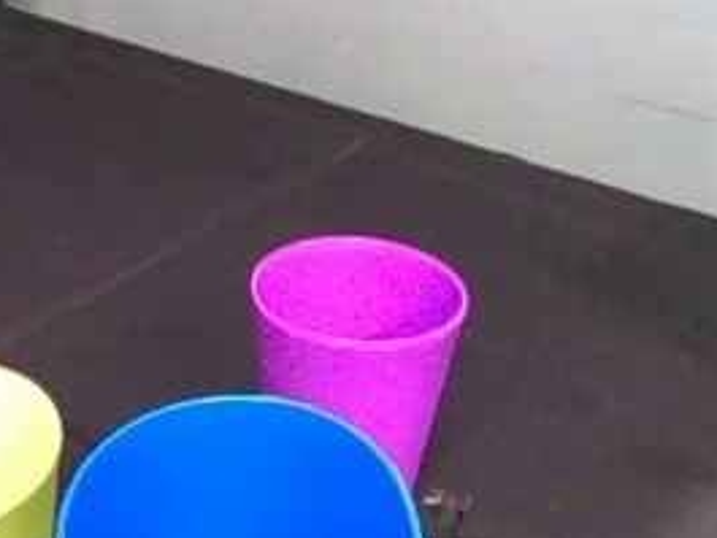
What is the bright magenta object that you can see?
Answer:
It looks like an open, tapered cup.
Which of these two is further from the camera: the purple cup near (355,347), pixel (234,171)?
Answer:
pixel (234,171)
How far into the scene is pixel (74,339), counting from the camera?
Answer:
429 mm or so.
Kindly provide the distance between the purple cup near (355,347) and pixel (33,198).
Answer:
303 mm
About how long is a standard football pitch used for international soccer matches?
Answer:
It is usually about 100 to 110 metres long.
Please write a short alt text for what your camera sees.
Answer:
Three brightly coloured cups, one magenta, one blue and one yellow-green, on a dark surface beside a pale wall.
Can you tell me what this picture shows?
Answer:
It shows a magenta cup standing on a dark surface, with parts of a blue cup and a yellow-green cup in front and a whitish wall behind.
